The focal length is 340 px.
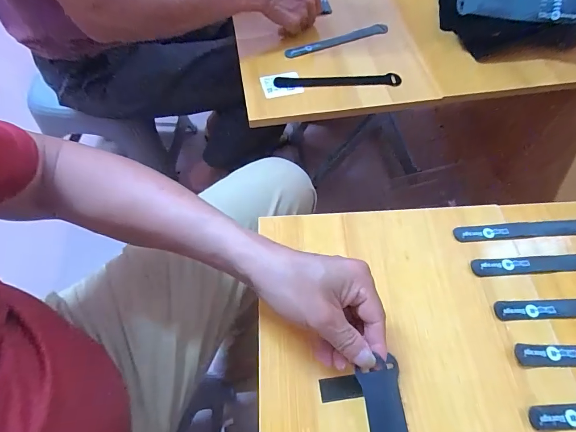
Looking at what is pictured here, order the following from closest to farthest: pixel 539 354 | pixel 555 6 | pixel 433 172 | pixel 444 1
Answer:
pixel 539 354 → pixel 555 6 → pixel 444 1 → pixel 433 172

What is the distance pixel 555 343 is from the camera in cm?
32.5

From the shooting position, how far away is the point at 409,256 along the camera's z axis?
15.05 inches

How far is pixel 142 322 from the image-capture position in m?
0.420

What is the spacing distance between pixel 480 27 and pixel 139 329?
0.701 metres

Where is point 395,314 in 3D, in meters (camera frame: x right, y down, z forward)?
(0.113, 0.102, 0.350)

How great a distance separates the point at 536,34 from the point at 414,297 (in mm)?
528

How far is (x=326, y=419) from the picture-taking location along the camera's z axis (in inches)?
11.85

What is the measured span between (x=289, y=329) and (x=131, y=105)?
1.976 ft

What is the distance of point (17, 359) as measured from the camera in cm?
26.0

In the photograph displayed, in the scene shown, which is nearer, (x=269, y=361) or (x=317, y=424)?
(x=317, y=424)

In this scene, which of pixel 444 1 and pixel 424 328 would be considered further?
pixel 444 1

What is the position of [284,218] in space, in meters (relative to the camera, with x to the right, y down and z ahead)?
(-0.003, 0.003, 0.408)

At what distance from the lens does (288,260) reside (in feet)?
0.911

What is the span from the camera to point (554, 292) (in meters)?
0.352

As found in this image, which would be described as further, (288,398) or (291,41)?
(291,41)

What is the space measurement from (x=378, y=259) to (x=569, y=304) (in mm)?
207

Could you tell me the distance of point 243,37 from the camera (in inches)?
24.37

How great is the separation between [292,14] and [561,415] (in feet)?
2.052

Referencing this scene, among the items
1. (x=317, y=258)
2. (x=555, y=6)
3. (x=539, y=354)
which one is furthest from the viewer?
(x=555, y=6)

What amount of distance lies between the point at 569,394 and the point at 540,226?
185 millimetres

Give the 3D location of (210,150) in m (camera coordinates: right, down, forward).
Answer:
(-0.263, -0.227, 1.221)

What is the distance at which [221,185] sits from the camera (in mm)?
496
